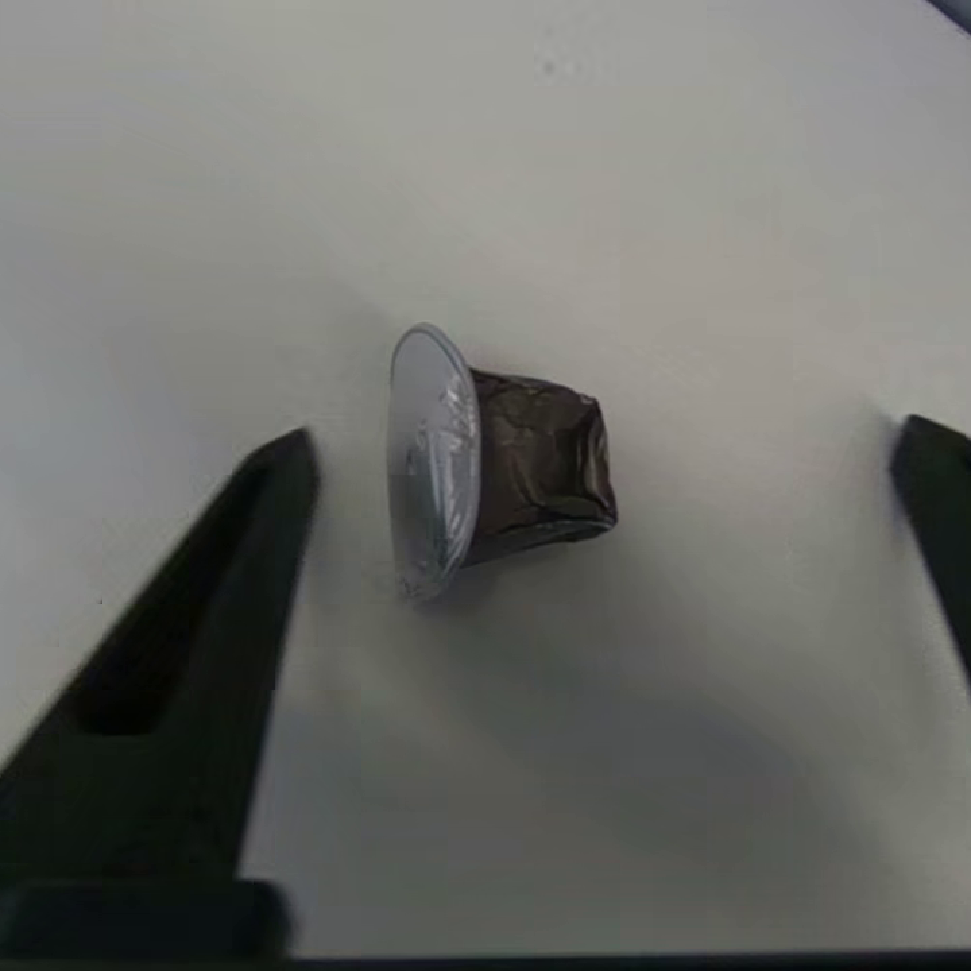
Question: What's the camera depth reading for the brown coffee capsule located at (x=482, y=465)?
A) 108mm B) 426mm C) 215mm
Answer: A

